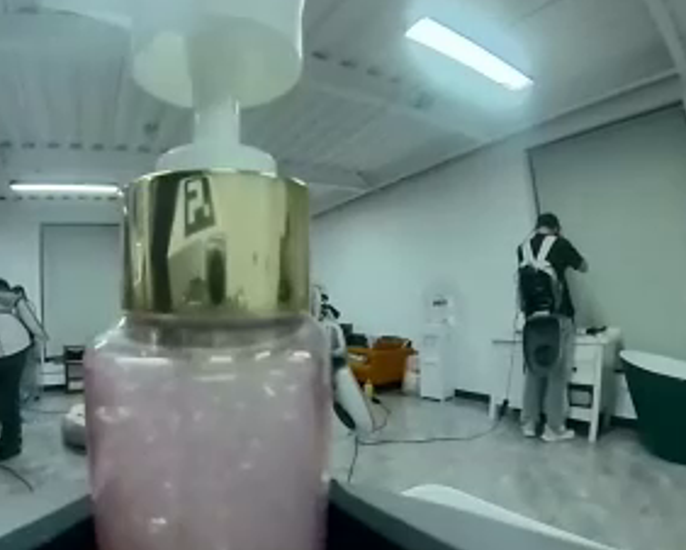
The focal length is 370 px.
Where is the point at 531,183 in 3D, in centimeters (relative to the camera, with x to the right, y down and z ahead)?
(194.4, -92.3, 377.7)

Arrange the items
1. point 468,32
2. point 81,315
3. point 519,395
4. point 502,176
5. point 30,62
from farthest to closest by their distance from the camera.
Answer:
point 81,315
point 502,176
point 519,395
point 468,32
point 30,62

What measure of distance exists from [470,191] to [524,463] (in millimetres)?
2932

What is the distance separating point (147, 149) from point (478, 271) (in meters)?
3.932

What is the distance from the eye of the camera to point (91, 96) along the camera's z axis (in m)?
2.396

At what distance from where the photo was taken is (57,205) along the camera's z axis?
15.151 feet

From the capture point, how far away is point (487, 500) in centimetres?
200.4

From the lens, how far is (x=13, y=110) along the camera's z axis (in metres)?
2.187

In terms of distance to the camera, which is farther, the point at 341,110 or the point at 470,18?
the point at 341,110

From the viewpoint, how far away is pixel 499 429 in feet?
10.446

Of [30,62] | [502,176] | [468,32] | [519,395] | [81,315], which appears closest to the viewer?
[30,62]

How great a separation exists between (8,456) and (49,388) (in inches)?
114.74

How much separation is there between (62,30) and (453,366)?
481.3 cm

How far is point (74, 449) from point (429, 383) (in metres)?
3.809

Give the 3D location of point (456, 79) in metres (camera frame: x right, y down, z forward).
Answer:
(1.038, -1.675, 3.124)

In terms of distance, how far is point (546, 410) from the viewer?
115.29 inches

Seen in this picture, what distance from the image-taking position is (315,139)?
4.100m

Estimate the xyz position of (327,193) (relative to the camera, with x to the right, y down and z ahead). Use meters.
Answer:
(-0.220, -1.264, 5.759)

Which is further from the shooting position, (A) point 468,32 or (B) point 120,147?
(B) point 120,147

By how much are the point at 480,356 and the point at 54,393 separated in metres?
5.674

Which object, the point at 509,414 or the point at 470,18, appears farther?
the point at 509,414

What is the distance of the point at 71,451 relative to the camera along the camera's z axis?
7.525 ft

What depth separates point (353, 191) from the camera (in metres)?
5.421
